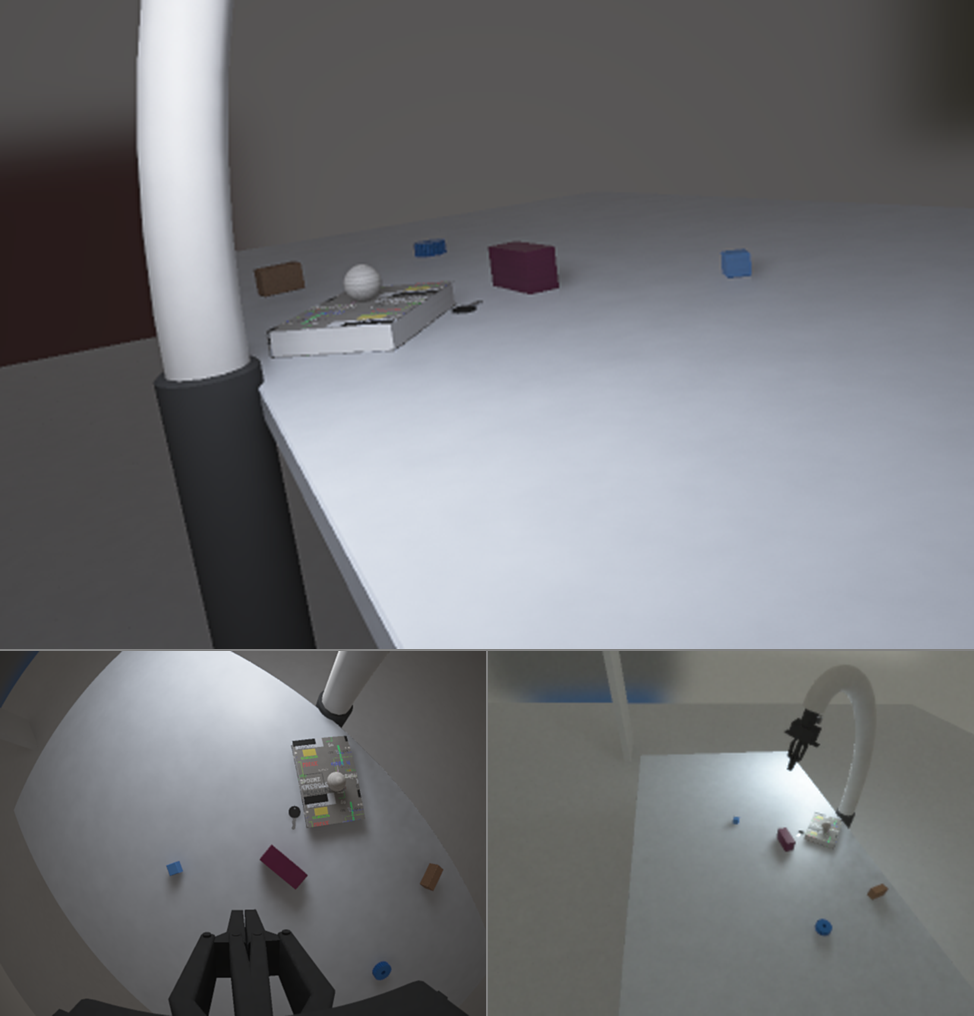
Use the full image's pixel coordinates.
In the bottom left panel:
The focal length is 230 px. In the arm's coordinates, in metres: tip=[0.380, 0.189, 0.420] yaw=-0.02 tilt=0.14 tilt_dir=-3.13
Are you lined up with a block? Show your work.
Block: at (283, 867)
Going straight down, the gripper lands at: (260, 864)
Gap right in the image ≈ 0.046 m
Gap up in the image ≈ 0.000 m
Image right, in the arm's axes = (cos(yaw), sin(yaw)) = (cos(-0.02), sin(-0.02)) = (1.000, -0.020)
Image up, in the arm's axes = (-sin(yaw), cos(yaw)) = (0.020, 1.000)
Move = gap right · image right + gap up · image up = 0.046 · (1.000, -0.020) + 0.000 · (0.020, 1.000) = (0.046, -0.001) m
Target = tip + move = (0.380, 0.189) + (0.046, -0.001) = (0.426, 0.188) m
Distance to move = √(0.046² + (-0.001)²) = 0.046 m
Lined up (within 0.02 m)? 0.046 ≥ 0.02, so no
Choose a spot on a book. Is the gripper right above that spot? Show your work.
Book: at (316, 787)
Going straight down, the gripper lands at: (260, 864)
Gap right in the image ≈ 0.122 m
Gap up in the image ≈ 0.163 m
Image right, in the arm's axes = (cos(yaw), sin(yaw)) = (cos(-0.02), sin(-0.02)) = (1.000, -0.020)
Image up, in the arm's axes = (-sin(yaw), cos(yaw)) = (0.020, 1.000)
Move = gap right · image right + gap up · image up = 0.122 · (1.000, -0.020) + 0.163 · (0.020, 1.000) = (0.125, 0.161) m
Target = tip + move = (0.380, 0.189) + (0.125, 0.161) = (0.505, 0.350) m
Distance to move = √(0.125² + 0.161²) = 0.204 m
Lined up (within 0.02 m)? 0.204 ≥ 0.02, so no
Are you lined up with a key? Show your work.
Key: at (294, 815)
Going straight down, the gripper lands at: (260, 864)
Gap right in the image ≈ 0.075 m
Gap up in the image ≈ 0.107 m
Image right, in the arm's axes = (cos(yaw), sin(yaw)) = (cos(-0.02), sin(-0.02)) = (1.000, -0.020)
Image up, in the arm's axes = (-sin(yaw), cos(yaw)) = (0.020, 1.000)
Move = gap right · image right + gap up · image up = 0.075 · (1.000, -0.020) + 0.107 · (0.020, 1.000) = (0.077, 0.105) m
Target = tip + move = (0.380, 0.189) + (0.077, 0.105) = (0.457, 0.294) m
Distance to move = √(0.077² + 0.105²) = 0.130 m
Lined up (within 0.02 m)? 0.130 ≥ 0.02, so no
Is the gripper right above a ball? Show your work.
Ball: at (336, 781)
Going straight down, the gripper lands at: (260, 864)
Gap right in the image ≈ 0.156 m
Gap up in the image ≈ 0.166 m
Image right, in the arm's axes = (cos(yaw), sin(yaw)) = (cos(-0.02), sin(-0.02)) = (1.000, -0.020)
Image up, in the arm's axes = (-sin(yaw), cos(yaw)) = (0.020, 1.000)
Move = gap right · image right + gap up · image up = 0.156 · (1.000, -0.020) + 0.166 · (0.020, 1.000) = (0.159, 0.163) m
Target = tip + move = (0.380, 0.189) + (0.159, 0.163) = (0.539, 0.352) m
Distance to move = √(0.159² + 0.163²) = 0.228 m
Lined up (within 0.02 m)? 0.228 ≥ 0.02, so no
